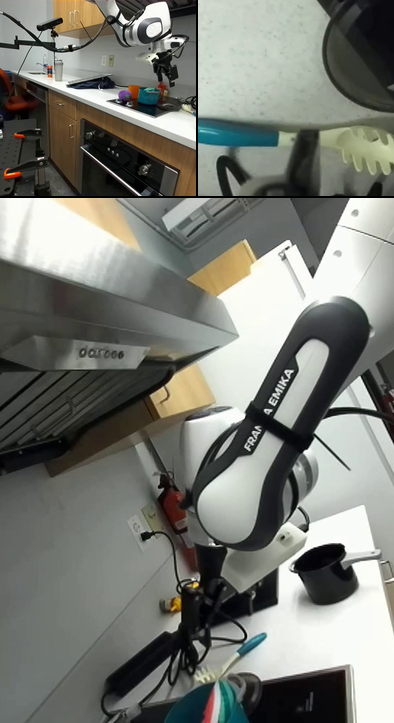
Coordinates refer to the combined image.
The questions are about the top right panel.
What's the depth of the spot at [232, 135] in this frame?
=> 13 inches
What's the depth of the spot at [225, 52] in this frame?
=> 12 inches
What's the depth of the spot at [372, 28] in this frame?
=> 11 inches
